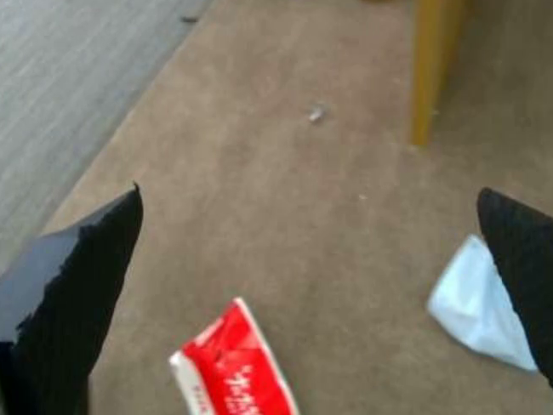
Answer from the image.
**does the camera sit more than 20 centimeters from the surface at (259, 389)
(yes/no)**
Yes

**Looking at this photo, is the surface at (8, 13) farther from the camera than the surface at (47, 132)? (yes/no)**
Yes

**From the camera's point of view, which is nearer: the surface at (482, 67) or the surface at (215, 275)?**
The surface at (215, 275)

